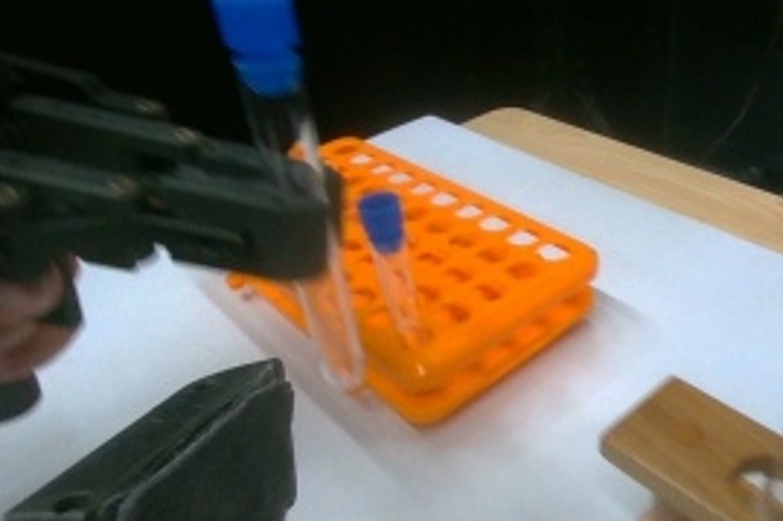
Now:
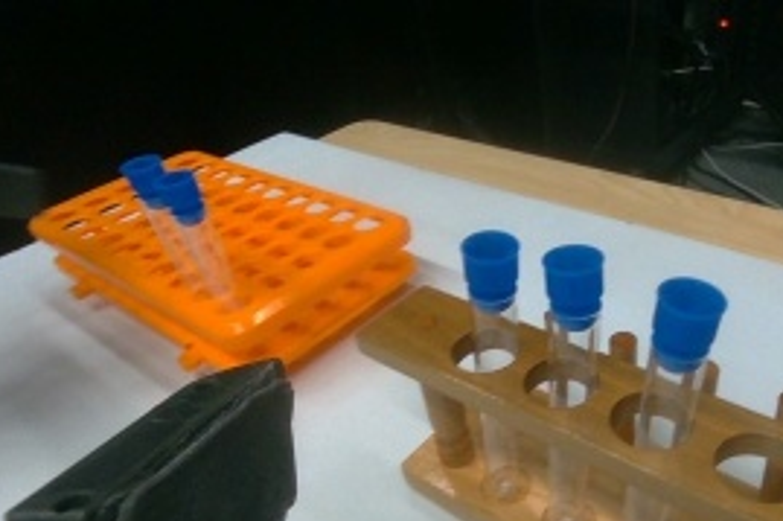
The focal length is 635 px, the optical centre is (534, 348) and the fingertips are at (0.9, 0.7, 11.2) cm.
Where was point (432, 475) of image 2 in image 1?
out of view
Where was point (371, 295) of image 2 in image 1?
[548, 331]
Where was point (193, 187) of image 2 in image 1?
[397, 212]
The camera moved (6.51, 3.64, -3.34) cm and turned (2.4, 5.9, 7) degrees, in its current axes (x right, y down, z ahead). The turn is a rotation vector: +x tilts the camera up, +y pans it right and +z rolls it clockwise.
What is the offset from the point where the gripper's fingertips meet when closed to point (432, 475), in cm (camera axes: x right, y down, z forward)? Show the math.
In image 1: out of view, so can't triangulate
Depth by eye ≈ 25.7 cm
Right of the camera = (x - centre x) * depth / focal length = (432 - 534) * 25.7 / 635 = -4.1 cm
Down from the camera = (y - centre y) * depth / focal length = (475 - 348) * 25.7 / 635 = 5.1 cm
From the fingertips = (right, down, depth) - fingertips = (-4.1, 5.1, 25.7) - (0.9, 0.7, 11.2) = (-5.0, 4.4, 14.5) cm
Between the fingers? no
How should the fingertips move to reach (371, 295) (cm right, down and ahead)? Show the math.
In image 1: (548, 331)
Lens distortion: small
Without the rotation = (548, 331) rotated by (-2.4, -5.9, -7) degrees = (482, 360)
Disparity in x = 482 - 371 = 111 px
Pixels from centre = 482 - 534 = -52 px
Depth = (focal length * move right - pixels from centre * move ahead) / disparity = (635 * 6.51 - (-52) * (-3.34)) / 111 = (4133.85 - 173.68) / 111 = 3960.17 / 111 = 35.7 cm
Right of the camera = (x - centre x) * depth / focal length = (371 - 534) * 35.7 / 635 = -9.2 cm
Down from the camera = (y - centre y) * depth / focal length = (295 - 348) * 35.7 / 635 = -3.0 cm
From the fingertips = (right, down, depth) - fingertips = (-9.2, -3.0, 35.7) - (0.9, 0.7, 11.2) = (-10.1, -3.7, 24.5) cm
Between the fingers? no
